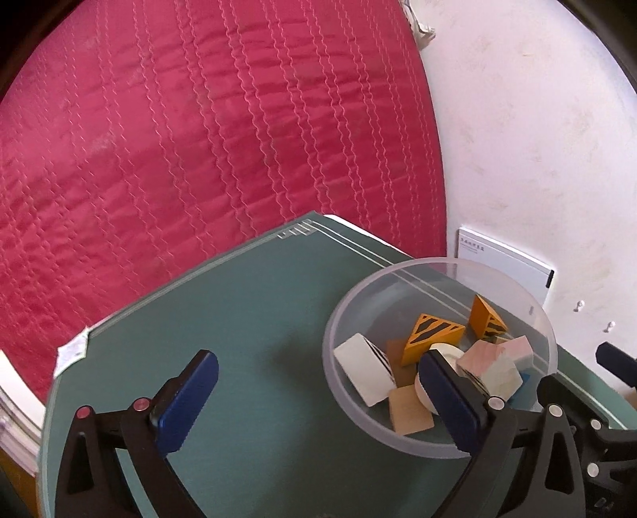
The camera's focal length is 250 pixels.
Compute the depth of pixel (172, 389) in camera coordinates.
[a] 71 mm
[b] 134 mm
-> [a] 71 mm
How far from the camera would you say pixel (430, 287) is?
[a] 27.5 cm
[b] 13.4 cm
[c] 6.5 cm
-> [a] 27.5 cm
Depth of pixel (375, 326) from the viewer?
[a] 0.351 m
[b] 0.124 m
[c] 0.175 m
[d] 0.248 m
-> [d] 0.248 m
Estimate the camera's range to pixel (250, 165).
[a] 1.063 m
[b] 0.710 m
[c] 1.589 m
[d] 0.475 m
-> [d] 0.475 m
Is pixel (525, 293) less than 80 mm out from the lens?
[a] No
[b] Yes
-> [a] No
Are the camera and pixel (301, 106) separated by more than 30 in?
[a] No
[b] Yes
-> [a] No
